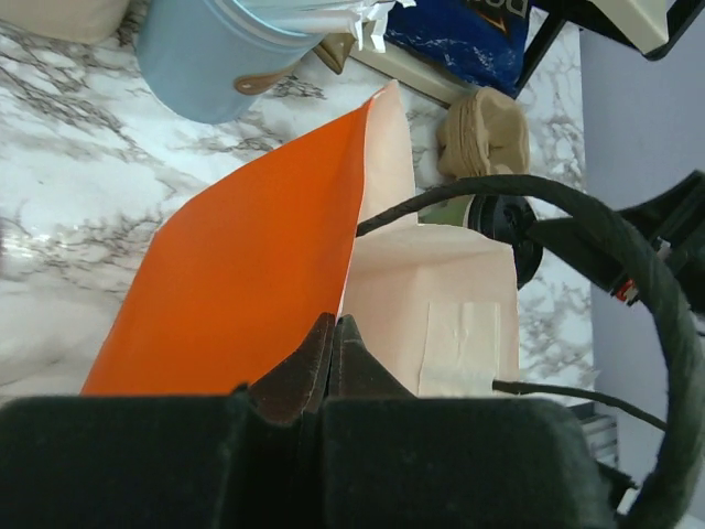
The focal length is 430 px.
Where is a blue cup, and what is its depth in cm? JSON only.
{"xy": [209, 55], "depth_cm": 29.0}
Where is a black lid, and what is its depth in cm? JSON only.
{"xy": [502, 219], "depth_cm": 34.5}
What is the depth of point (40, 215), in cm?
30.8
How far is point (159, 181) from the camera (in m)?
0.357
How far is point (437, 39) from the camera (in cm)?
47.9
